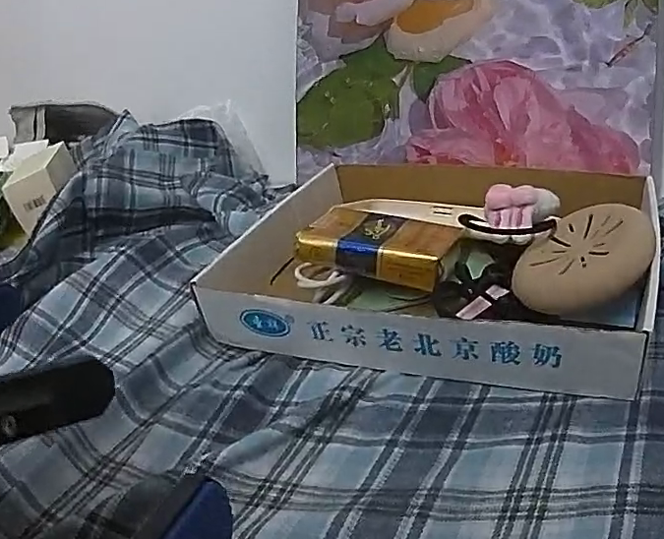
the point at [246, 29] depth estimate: 0.574 metres
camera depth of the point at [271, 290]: 0.396 metres
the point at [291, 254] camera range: 0.423 metres
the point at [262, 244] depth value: 0.394 metres
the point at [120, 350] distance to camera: 0.375 metres
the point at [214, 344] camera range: 0.352 metres
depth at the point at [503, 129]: 0.422 metres
